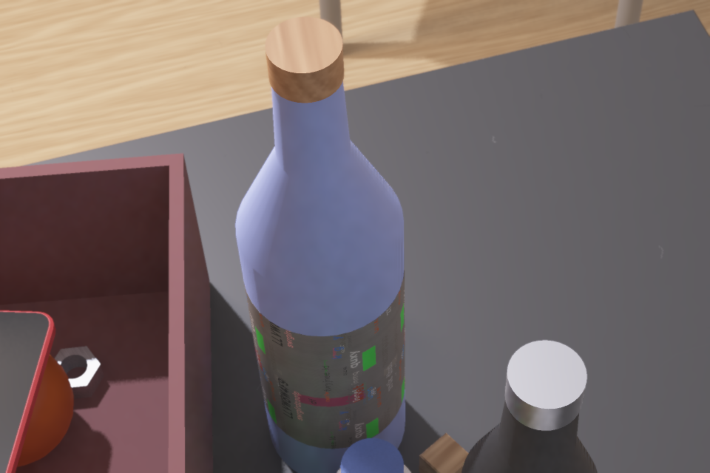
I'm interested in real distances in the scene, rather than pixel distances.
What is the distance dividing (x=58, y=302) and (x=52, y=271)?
3.0 centimetres

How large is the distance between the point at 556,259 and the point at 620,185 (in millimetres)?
71

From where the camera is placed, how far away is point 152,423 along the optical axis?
2.568ft

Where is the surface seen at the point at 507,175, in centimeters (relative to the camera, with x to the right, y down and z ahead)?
(9.6, -3.8, 88.3)

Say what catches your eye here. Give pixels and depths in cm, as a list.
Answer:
- nut [84,361]: 79.8 cm

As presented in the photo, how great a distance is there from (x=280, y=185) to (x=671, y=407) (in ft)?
1.00

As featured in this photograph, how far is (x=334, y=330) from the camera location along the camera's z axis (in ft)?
2.09

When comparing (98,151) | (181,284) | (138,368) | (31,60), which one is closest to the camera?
(181,284)

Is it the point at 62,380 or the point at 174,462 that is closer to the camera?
the point at 174,462

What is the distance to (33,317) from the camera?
0.74 m

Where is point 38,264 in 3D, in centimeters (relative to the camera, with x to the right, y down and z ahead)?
(-18.1, 1.6, 80.3)

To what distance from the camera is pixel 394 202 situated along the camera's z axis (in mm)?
628

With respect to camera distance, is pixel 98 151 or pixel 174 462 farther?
pixel 98 151

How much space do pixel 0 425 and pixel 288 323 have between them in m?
0.17

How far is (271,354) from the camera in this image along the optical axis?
673 mm

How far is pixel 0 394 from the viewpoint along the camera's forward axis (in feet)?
2.32

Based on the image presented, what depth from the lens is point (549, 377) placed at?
53.1 cm

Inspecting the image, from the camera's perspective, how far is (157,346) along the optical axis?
0.81 m
